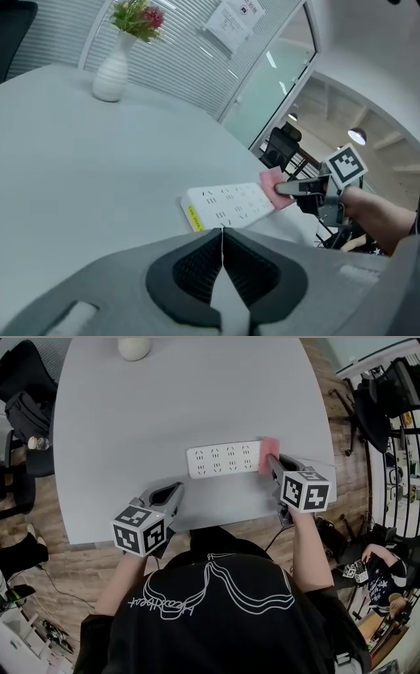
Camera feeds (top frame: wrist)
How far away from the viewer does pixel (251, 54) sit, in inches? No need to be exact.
35in
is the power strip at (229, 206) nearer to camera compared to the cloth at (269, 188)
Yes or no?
Yes
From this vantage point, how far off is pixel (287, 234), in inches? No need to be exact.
10in
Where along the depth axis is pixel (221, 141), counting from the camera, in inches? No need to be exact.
22in
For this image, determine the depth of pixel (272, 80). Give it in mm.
1608mm
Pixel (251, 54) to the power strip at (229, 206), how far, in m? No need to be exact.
1.28m
